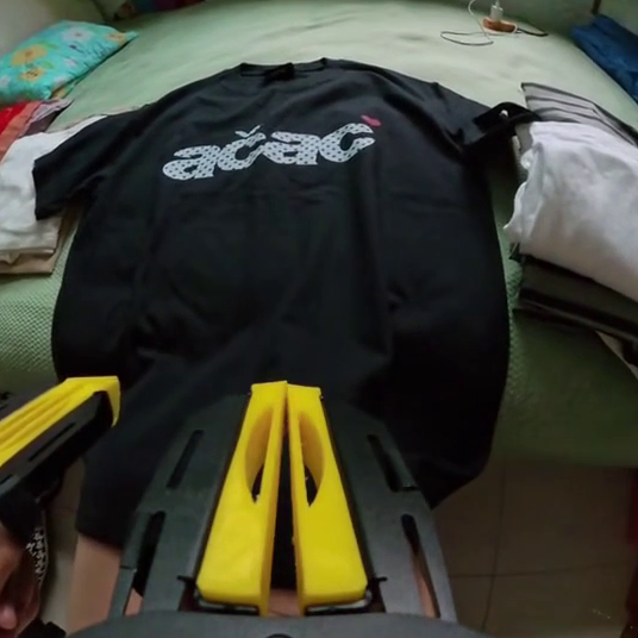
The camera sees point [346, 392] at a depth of 24.9 cm.
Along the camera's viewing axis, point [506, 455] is 28.2 cm out.
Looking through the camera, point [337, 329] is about 28.8 cm away.
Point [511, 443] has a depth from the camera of 27.8 cm.
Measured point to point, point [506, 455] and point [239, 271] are 32.5 cm apart.
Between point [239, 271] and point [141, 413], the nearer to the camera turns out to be point [141, 413].
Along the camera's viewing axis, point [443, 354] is 27.8 cm out.
